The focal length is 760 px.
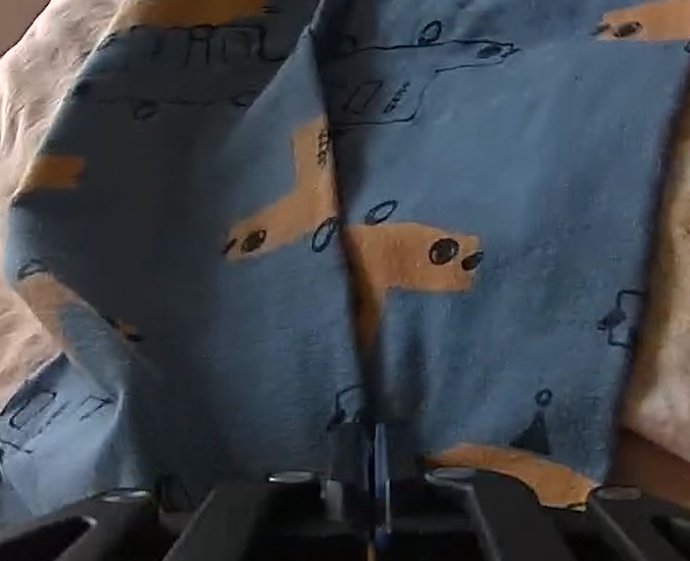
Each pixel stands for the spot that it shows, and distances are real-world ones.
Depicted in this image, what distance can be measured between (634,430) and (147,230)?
17.1 centimetres

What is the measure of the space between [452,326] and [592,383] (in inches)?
1.52

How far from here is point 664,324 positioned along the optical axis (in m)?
0.140

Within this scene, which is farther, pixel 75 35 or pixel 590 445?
pixel 75 35

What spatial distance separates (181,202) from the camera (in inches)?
10.08

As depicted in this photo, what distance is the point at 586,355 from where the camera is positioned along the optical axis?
0.478ft

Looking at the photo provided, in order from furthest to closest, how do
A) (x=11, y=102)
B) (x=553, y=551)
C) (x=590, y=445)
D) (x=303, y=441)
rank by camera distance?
(x=11, y=102), (x=303, y=441), (x=590, y=445), (x=553, y=551)

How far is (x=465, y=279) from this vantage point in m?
0.173

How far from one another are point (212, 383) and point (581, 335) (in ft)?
0.330

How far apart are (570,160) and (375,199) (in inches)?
2.34

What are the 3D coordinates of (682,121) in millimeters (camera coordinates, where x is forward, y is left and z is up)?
(162, -79, 37)

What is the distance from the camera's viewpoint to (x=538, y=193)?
170 mm

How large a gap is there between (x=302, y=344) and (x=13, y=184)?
22.9 cm

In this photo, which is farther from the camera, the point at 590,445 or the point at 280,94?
the point at 280,94

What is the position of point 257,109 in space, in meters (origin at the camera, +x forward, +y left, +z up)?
(0.267, 0.032, 0.061)

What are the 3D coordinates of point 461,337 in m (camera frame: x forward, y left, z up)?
(0.167, -0.026, -0.013)

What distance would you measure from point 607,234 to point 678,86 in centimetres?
4.6

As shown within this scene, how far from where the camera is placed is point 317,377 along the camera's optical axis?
183 millimetres

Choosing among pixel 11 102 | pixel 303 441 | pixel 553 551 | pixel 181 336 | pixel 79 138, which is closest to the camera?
pixel 553 551

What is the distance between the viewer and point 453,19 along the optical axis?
24.4 cm

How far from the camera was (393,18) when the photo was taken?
0.265 meters

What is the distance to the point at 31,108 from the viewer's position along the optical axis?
1.252 ft

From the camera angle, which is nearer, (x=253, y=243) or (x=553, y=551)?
(x=553, y=551)
